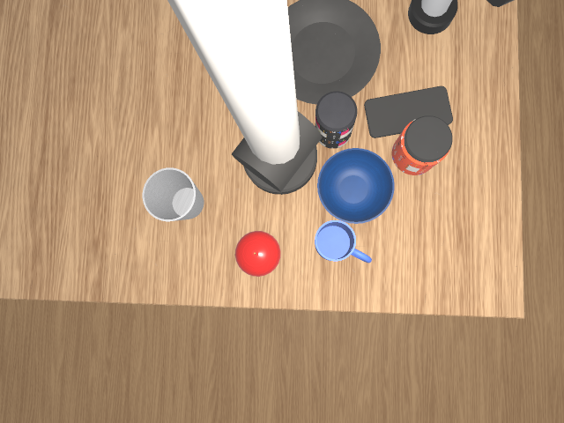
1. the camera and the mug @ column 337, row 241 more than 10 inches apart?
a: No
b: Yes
b: Yes
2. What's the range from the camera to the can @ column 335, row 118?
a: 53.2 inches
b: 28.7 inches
b: 28.7 inches
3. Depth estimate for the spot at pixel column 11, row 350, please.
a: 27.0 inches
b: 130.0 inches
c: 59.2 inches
c: 59.2 inches
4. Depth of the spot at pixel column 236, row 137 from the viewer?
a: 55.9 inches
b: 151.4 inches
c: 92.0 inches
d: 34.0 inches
d: 34.0 inches
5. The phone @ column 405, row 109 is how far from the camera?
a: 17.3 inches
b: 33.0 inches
b: 33.0 inches
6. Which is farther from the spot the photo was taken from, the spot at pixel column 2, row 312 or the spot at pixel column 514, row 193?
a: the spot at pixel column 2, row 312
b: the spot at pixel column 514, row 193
a: the spot at pixel column 2, row 312
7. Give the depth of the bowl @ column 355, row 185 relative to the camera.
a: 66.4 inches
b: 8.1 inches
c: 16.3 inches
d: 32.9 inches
d: 32.9 inches
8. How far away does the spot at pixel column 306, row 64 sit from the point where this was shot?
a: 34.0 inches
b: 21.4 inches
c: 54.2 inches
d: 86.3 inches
a: 34.0 inches
